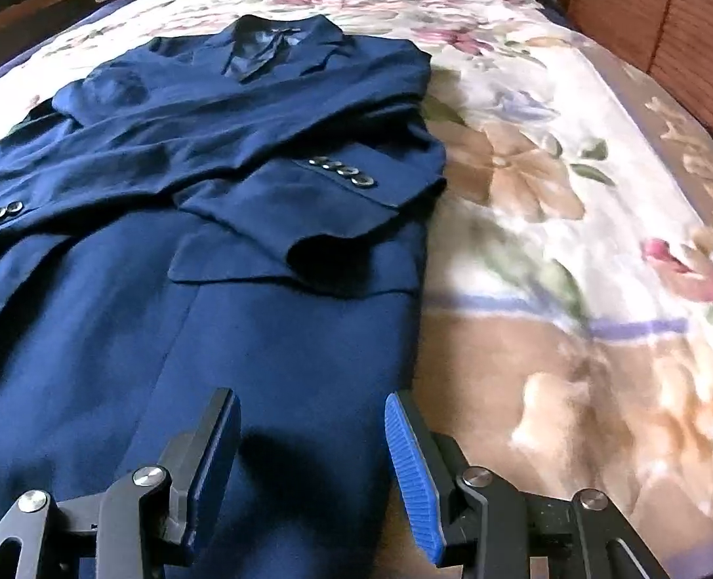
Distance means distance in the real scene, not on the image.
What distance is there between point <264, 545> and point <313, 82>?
Somewhere around 37.7 cm.

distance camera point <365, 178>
Looks like 24.8 cm.

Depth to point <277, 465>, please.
I'd say 12.1 cm.

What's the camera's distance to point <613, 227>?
Estimated at 28.6 cm.

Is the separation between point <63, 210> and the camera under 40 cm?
Yes.

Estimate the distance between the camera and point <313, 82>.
Roughly 36.5 cm from the viewpoint.

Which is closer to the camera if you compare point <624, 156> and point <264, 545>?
Point <264, 545> is closest.

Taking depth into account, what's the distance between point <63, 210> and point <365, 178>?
I get 18.4 cm.

